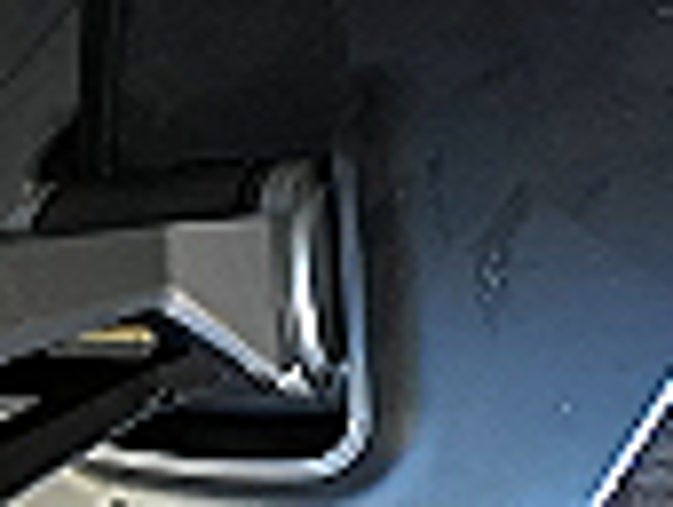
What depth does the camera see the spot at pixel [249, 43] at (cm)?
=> Looks like 46.0 cm.
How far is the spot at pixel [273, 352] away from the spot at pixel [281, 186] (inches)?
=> roughly 3.2 in
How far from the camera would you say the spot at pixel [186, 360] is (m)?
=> About 0.276 m from the camera.
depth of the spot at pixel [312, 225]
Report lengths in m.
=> Close to 0.346 m.
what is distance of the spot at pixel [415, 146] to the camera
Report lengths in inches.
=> That's 15.8 in.
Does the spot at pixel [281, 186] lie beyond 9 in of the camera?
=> Yes.
